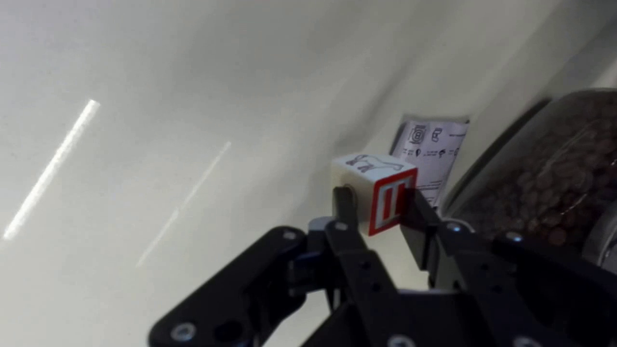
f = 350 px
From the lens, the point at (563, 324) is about 10.4 centimeters away.
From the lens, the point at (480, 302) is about 8.2 centimeters away.
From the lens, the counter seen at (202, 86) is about 15.5 centimeters away.
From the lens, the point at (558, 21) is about 23.2 centimeters away.
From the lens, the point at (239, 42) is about 15.2 centimeters away.
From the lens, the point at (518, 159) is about 24.4 centimeters away.
